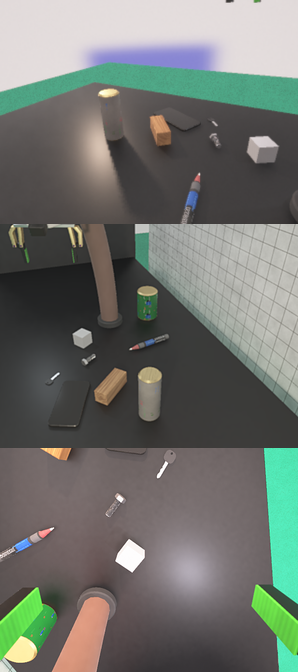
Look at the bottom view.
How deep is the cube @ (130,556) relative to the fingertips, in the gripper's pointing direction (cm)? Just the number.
28.4
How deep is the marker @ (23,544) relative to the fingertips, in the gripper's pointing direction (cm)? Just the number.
30.6
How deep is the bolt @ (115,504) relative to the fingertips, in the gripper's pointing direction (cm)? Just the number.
30.6
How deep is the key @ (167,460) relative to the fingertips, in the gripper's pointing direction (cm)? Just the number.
31.4
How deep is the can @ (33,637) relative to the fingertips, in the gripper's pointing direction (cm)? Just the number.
23.5
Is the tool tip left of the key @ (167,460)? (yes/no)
yes
